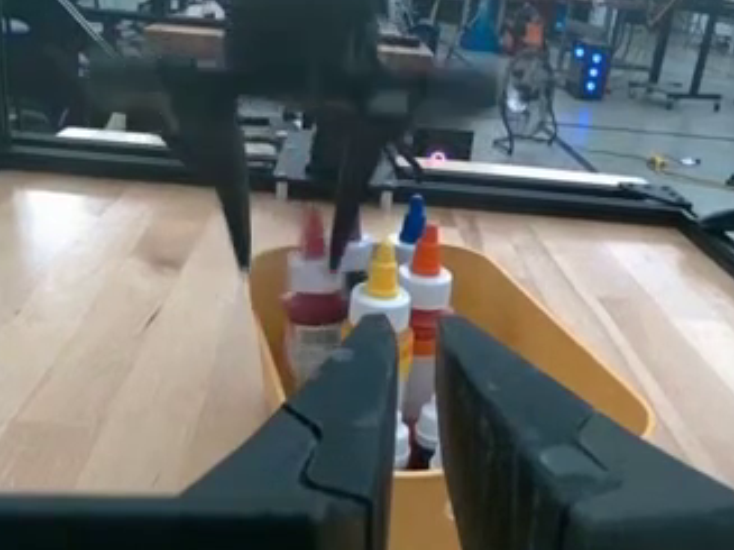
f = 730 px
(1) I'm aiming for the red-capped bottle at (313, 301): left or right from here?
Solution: left
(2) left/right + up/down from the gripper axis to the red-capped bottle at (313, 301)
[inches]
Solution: 1.0 in left; 3.8 in down
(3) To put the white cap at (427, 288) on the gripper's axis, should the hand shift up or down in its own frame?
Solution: down
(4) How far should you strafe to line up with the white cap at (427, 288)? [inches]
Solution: 1.1 in right
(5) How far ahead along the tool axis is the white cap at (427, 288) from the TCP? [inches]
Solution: about 8.2 in
